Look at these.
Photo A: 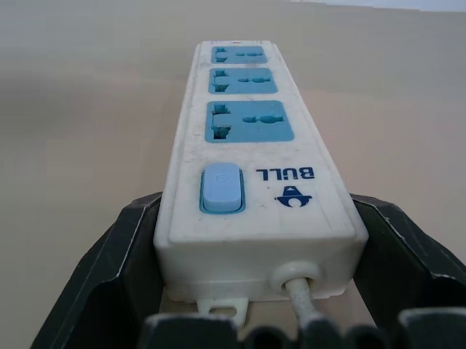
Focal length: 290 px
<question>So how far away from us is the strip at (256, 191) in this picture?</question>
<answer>3.2 inches.</answer>
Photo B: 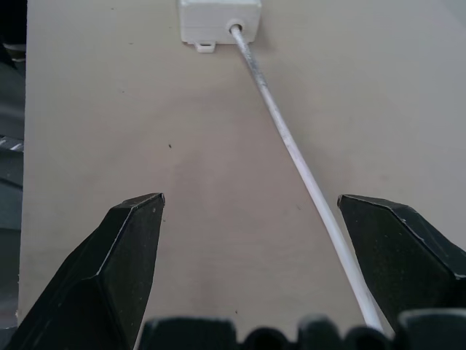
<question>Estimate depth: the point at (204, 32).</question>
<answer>8.0 inches.</answer>
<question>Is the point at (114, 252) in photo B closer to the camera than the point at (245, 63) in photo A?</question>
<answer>Yes.</answer>
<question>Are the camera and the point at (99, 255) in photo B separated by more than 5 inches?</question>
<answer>No.</answer>
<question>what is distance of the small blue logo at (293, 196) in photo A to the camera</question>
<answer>3.1 inches.</answer>
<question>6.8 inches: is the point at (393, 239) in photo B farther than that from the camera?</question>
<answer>No.</answer>
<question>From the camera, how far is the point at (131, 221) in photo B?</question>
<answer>2.8 inches.</answer>
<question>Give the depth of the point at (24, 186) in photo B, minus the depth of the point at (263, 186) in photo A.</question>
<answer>2.9 inches.</answer>
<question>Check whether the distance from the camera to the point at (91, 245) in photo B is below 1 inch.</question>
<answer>No.</answer>
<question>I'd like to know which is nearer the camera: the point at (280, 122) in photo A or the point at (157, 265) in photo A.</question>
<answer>The point at (157, 265) in photo A.</answer>
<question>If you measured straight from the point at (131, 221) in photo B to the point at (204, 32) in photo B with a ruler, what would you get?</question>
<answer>6.8 inches.</answer>
